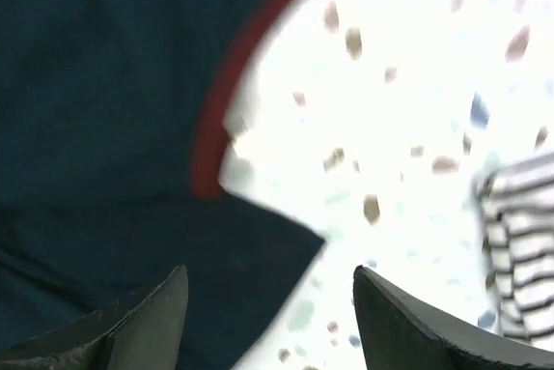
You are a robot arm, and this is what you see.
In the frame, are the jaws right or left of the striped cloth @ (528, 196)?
left
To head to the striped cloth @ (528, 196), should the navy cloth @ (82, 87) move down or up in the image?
down
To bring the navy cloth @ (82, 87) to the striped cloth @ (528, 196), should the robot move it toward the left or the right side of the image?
right
